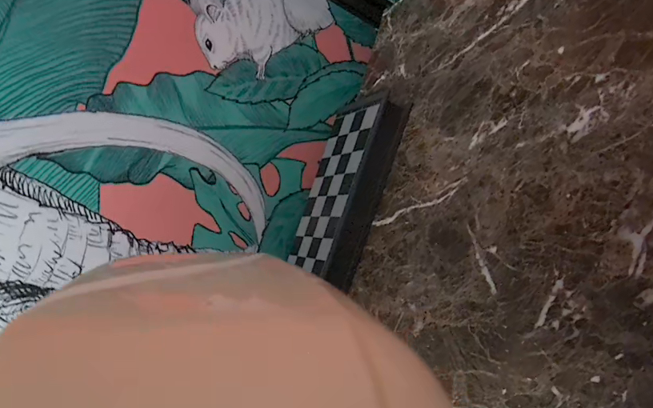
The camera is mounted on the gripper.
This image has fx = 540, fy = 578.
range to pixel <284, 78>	34.6 inches.
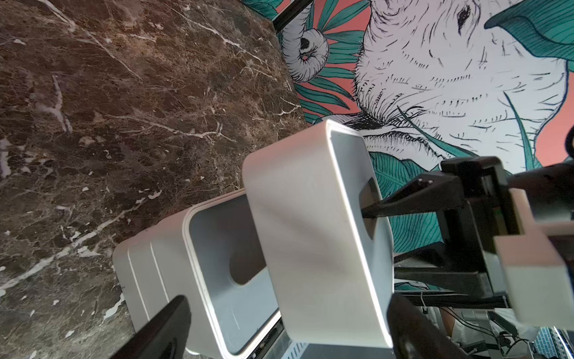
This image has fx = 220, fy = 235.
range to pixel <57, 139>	10.3 inches.
